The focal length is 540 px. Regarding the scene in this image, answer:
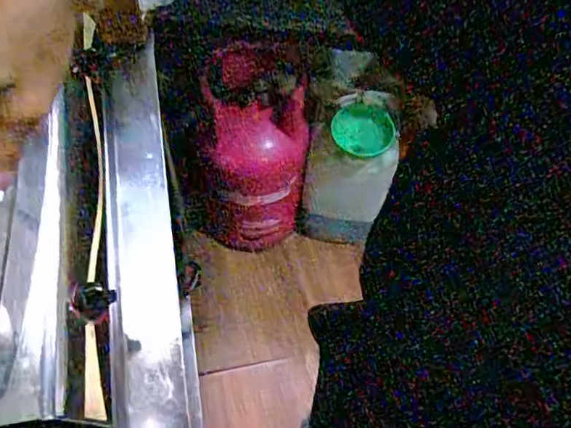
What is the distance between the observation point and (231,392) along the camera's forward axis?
4.622 feet

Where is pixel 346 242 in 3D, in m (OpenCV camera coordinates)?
(0.171, 0.081, 1.522)

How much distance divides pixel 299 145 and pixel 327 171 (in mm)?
124

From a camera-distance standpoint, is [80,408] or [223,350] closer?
[80,408]

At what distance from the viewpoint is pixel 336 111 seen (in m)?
1.346

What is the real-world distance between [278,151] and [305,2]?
844mm

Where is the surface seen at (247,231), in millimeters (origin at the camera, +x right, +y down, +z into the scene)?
(-103, 47, 1428)

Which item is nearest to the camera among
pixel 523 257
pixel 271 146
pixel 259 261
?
pixel 523 257

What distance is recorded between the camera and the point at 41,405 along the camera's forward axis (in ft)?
1.889

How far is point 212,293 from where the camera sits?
4.619ft

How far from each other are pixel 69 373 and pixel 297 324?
927 mm

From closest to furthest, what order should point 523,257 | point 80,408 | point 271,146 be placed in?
point 523,257 → point 80,408 → point 271,146

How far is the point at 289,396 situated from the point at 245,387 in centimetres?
12.2

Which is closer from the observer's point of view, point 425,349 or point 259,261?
point 425,349

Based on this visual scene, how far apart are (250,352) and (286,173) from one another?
0.488 meters

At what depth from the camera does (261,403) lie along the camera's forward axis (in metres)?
1.420

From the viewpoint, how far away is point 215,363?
4.623 feet

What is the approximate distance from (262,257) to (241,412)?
40.6 centimetres

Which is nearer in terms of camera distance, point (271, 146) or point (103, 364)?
point (103, 364)

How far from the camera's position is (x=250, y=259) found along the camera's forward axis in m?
1.436

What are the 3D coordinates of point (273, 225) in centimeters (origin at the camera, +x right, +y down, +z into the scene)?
(-3.2, 3.1, 146.9)

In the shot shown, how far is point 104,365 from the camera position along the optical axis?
2.112ft

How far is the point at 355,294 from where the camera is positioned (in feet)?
5.028
